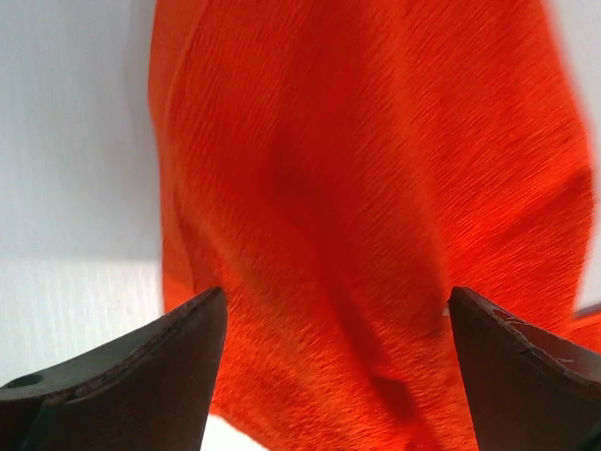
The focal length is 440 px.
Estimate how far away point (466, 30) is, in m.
0.142
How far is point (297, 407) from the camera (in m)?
0.158
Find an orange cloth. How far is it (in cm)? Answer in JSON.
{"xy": [374, 151], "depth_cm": 13.5}
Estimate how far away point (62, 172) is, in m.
0.137
